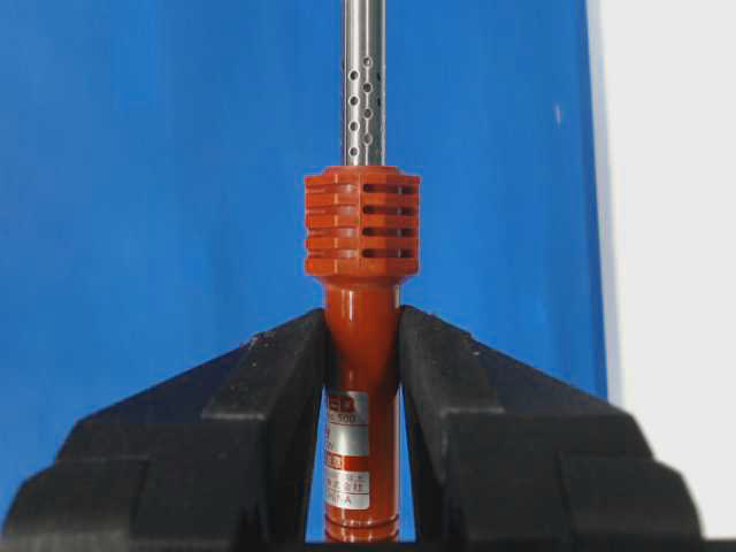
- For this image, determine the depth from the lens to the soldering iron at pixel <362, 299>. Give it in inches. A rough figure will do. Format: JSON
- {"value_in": 6}
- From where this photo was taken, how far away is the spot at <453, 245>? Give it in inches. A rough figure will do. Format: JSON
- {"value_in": 11}
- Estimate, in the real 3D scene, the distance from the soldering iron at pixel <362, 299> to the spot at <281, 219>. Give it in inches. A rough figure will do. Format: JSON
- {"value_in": 6}
